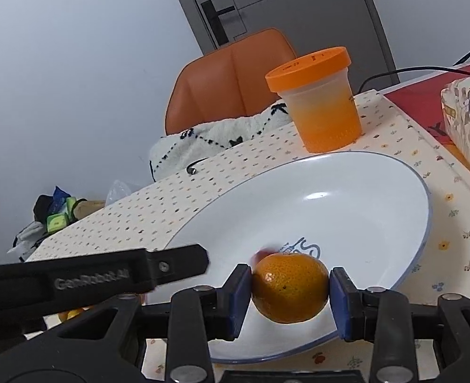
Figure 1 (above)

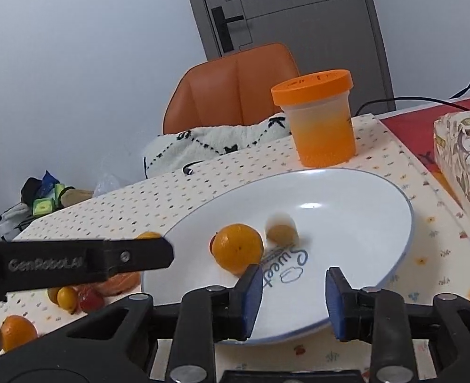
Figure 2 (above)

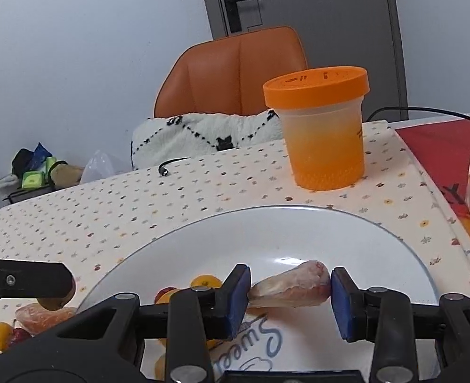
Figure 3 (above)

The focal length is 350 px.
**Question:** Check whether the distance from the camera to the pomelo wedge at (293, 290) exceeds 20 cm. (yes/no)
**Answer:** No.

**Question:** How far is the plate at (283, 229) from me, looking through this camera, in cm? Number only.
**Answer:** 24.1

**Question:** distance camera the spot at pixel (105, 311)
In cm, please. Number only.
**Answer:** 8.5

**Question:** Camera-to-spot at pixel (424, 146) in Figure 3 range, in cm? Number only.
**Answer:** 36.2

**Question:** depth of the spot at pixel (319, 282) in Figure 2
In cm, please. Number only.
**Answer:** 23.9

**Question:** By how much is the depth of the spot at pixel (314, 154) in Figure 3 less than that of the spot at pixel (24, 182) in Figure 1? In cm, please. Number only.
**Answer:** 166.6

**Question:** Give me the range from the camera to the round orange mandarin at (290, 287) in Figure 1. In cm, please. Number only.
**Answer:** 12.7

